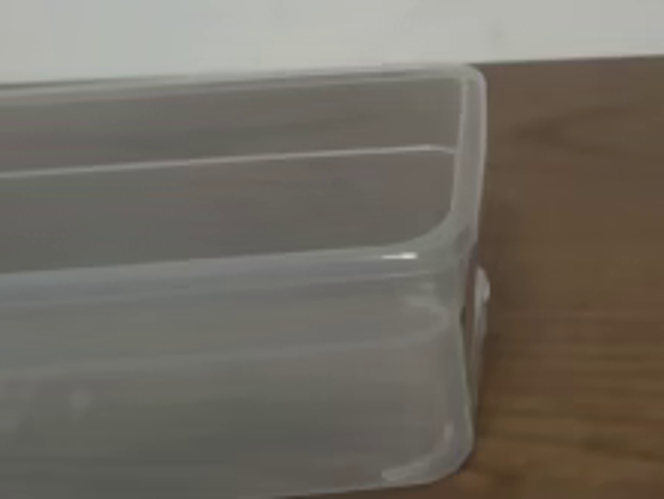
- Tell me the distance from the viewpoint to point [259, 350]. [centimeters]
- 29.2 cm or so.
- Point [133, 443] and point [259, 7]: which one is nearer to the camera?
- Point [133, 443] is closer to the camera.
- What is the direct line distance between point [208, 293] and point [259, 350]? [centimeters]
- Around 2.6 cm.
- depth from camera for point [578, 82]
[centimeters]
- 55.9 cm from the camera.
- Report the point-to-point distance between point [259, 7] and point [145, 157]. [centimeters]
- They're about 24.7 cm apart.
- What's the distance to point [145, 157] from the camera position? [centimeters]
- 40.0 cm.
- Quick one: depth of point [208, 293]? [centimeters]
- The camera is 27.7 cm from point [208, 293].
